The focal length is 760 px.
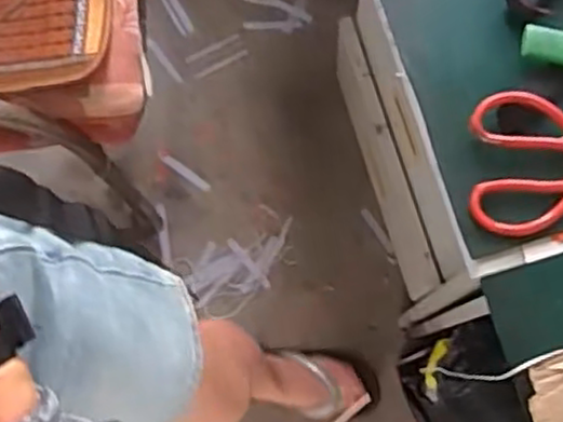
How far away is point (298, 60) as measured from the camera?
1.365 metres

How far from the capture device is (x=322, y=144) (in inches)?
52.34

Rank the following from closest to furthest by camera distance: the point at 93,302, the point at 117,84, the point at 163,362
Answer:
the point at 93,302, the point at 163,362, the point at 117,84

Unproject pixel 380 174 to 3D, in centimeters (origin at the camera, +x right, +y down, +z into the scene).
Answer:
(13.2, -4.8, 98.7)

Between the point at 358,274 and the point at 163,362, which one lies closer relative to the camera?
the point at 163,362

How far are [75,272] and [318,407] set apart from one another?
726 millimetres

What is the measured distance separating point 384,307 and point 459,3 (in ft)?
2.381

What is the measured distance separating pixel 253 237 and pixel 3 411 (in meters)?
1.001

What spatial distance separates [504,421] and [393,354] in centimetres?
30.7

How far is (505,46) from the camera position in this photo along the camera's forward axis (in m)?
0.605

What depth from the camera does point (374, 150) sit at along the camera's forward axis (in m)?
0.983

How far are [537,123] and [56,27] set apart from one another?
52.2 centimetres

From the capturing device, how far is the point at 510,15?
607 mm

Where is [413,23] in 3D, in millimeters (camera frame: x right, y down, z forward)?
(111, -157, 621)

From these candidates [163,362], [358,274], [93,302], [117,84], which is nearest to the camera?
[93,302]

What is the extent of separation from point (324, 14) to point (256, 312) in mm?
552

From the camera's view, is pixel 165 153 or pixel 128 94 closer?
pixel 128 94

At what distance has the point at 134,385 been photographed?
57.8 cm

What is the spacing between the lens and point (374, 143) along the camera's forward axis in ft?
3.207

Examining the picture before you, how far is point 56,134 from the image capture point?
0.847m

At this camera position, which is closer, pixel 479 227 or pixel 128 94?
pixel 479 227

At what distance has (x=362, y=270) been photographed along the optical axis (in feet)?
4.236

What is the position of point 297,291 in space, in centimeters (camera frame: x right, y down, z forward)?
(3.0, 13.7, 129.2)
